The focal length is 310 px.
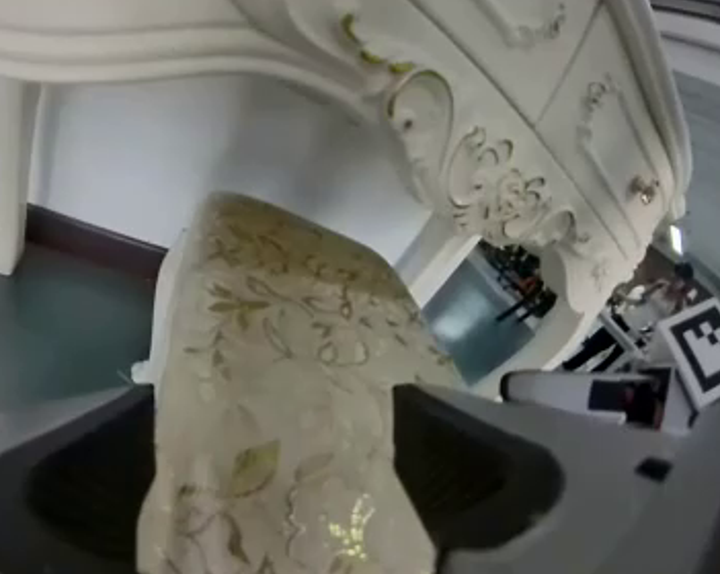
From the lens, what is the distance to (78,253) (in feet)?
1.702

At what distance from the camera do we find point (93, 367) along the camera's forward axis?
1.510 ft

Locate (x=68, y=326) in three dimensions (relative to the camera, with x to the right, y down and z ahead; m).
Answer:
(-0.565, 0.104, 0.453)

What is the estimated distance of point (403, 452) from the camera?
9.0 centimetres

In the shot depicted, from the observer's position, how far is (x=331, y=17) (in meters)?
0.099

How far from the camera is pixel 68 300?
1.556 feet

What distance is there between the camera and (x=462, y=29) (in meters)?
0.130

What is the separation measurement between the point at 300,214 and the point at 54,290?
0.575 meters

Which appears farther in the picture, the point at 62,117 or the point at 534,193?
the point at 62,117

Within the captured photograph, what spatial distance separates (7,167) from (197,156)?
1.104 feet

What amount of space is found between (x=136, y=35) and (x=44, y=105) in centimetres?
58.2

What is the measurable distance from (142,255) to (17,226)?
0.283 meters

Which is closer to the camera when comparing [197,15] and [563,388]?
[197,15]

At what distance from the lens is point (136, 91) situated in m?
0.378

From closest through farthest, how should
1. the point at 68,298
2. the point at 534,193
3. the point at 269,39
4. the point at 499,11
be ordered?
the point at 269,39
the point at 499,11
the point at 534,193
the point at 68,298

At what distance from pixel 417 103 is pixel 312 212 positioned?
55.9 centimetres

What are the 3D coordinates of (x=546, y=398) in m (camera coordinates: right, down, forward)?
(0.122, 0.074, 0.195)

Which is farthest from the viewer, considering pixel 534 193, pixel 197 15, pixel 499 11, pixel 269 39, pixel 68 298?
pixel 68 298

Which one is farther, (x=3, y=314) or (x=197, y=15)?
(x=3, y=314)

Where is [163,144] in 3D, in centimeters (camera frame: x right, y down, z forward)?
(-35.9, -26.2, 45.9)

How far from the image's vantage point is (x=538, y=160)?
0.217 meters

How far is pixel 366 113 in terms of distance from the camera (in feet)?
0.468

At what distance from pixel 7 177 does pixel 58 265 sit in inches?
11.49
